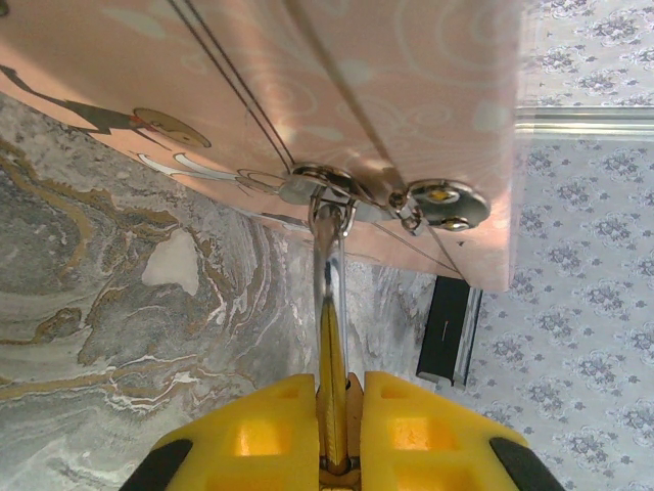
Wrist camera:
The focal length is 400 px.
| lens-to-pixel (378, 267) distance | 11.1 inches. |
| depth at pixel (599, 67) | 23.5 inches. |
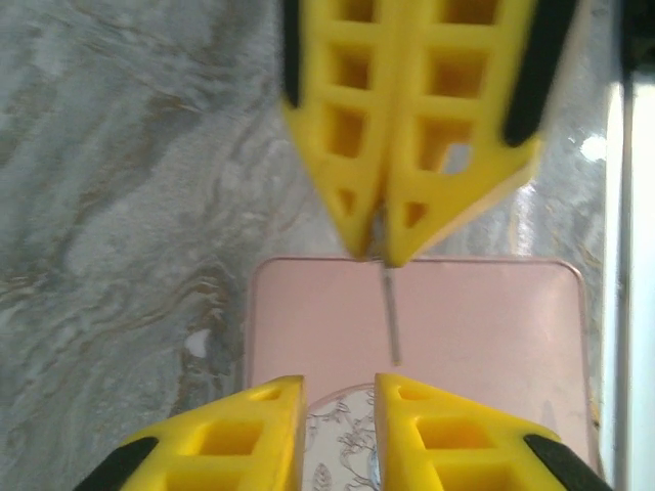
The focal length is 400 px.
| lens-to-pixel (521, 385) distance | 8.0 inches. |
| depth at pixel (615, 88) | 12.2 inches. |
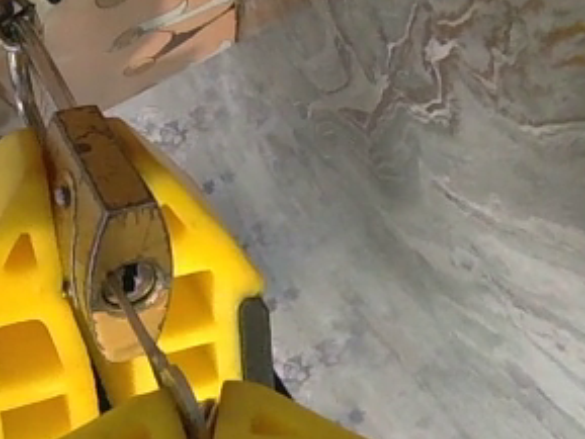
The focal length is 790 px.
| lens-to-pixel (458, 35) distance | 4.2 inches. |
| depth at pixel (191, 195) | 5.0 inches. |
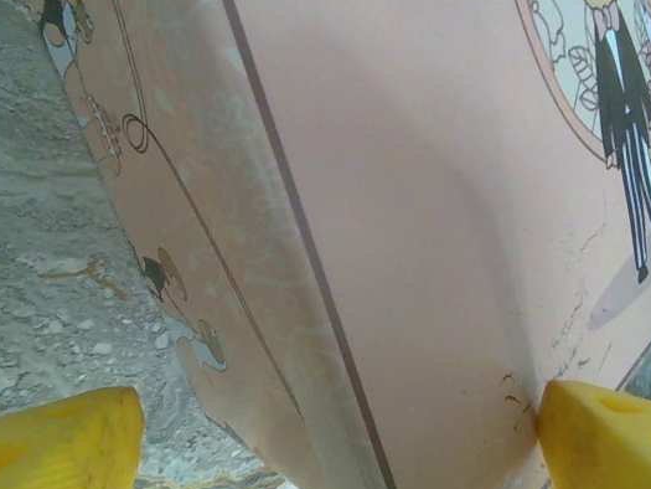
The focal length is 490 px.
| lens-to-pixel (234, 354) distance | 3.8 inches. |
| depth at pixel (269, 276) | 2.7 inches. |
